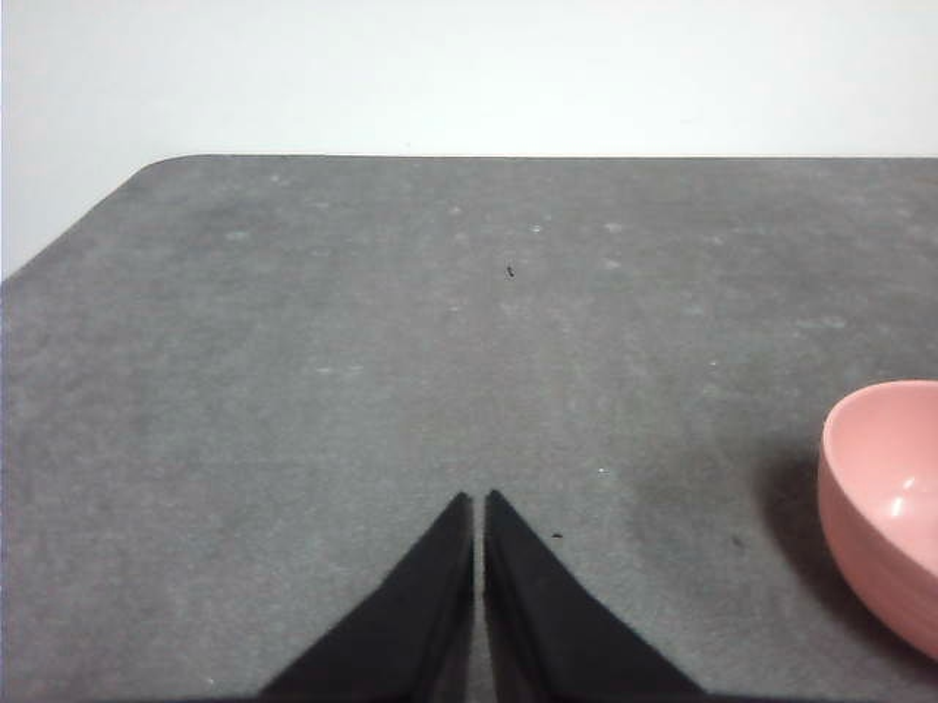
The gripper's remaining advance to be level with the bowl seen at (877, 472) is 12.6 cm.
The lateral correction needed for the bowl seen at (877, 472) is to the right.
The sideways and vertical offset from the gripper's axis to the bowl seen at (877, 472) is 15.6 cm right and 6.6 cm down.
